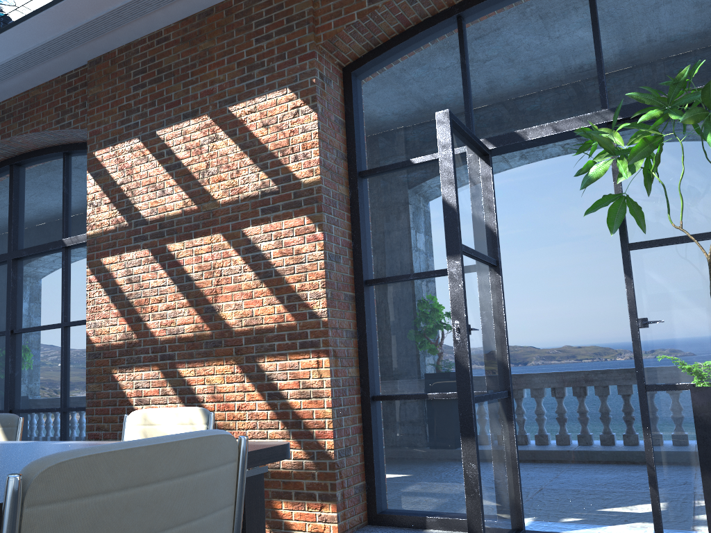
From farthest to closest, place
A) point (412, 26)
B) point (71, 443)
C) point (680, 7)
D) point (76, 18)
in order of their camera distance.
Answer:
1. point (76, 18)
2. point (412, 26)
3. point (680, 7)
4. point (71, 443)

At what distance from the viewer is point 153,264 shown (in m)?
4.94

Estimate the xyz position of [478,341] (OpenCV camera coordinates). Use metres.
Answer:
(0.70, 0.29, 3.51)

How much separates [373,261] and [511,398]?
54.7 inches

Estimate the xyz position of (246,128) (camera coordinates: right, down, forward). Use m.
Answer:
(-0.82, -1.21, 4.60)

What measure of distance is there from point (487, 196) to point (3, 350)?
547cm

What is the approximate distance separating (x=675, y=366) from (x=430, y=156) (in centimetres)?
206

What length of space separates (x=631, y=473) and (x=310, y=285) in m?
3.61

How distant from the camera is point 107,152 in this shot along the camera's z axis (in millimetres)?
5349

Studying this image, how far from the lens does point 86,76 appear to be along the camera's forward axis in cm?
564

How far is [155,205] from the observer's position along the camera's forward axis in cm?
500

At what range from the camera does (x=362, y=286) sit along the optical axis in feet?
14.6

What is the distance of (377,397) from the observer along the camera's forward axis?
4347mm

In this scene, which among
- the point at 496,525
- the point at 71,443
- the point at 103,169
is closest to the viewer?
the point at 71,443

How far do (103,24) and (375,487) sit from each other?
425cm

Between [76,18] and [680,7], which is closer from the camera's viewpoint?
[680,7]

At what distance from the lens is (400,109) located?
14.8ft

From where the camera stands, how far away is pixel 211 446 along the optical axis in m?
1.27

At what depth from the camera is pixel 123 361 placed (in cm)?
501

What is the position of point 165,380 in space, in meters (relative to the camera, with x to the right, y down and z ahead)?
(-1.47, 0.69, 4.76)

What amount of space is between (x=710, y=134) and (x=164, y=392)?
12.9 feet

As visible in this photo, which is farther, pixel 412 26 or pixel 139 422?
pixel 412 26

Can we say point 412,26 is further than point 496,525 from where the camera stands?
Yes
